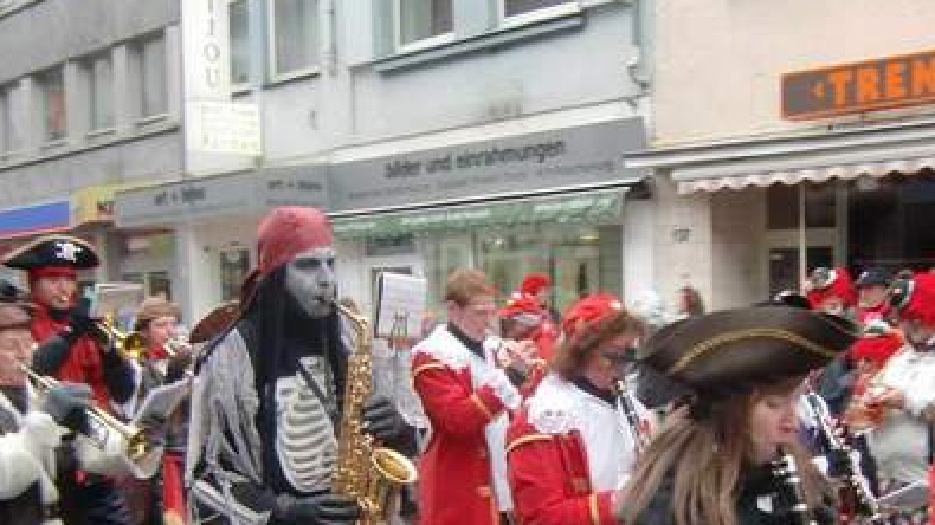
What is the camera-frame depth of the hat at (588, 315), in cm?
370.0
